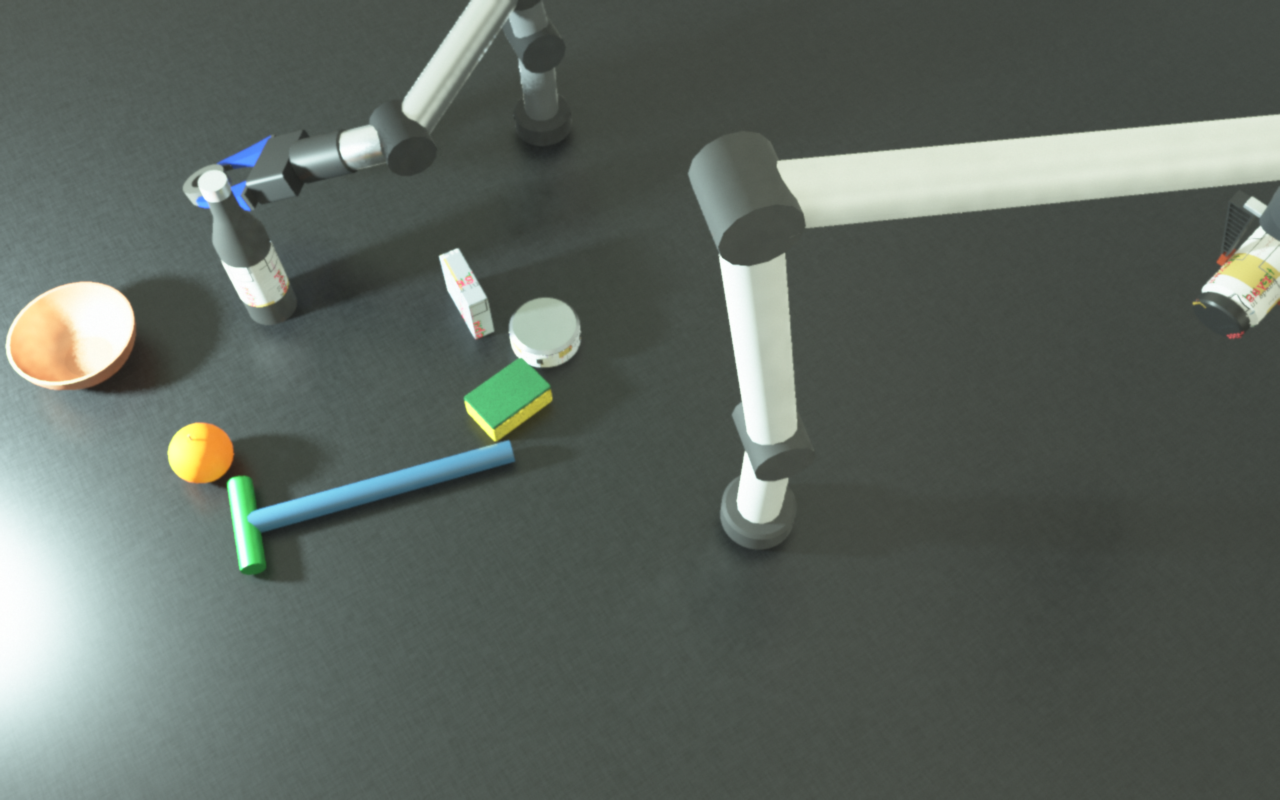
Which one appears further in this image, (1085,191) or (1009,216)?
(1009,216)

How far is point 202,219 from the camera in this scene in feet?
4.89

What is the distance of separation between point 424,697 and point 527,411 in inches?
13.54

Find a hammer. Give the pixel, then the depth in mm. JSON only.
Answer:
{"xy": [343, 498], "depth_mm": 1255}

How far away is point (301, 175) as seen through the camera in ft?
4.37

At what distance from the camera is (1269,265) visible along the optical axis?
108.4cm

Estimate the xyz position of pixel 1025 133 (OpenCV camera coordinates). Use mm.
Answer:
(534, -369, 1563)

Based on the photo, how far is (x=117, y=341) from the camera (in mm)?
1385

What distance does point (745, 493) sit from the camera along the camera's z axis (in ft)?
3.90

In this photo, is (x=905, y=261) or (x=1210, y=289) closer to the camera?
(x=1210, y=289)

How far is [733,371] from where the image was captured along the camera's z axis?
136.7 cm

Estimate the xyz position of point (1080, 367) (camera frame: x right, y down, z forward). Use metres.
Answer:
(0.534, -0.039, 1.368)

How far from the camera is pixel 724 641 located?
119.5 centimetres

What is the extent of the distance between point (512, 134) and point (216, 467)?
615 mm

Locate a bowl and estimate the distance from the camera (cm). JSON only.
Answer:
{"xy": [72, 336], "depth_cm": 138.9}

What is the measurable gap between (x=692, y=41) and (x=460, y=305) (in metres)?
0.57

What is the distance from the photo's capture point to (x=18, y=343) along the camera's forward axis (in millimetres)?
1341

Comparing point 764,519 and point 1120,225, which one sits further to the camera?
point 1120,225

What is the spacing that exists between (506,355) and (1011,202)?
72.5 centimetres
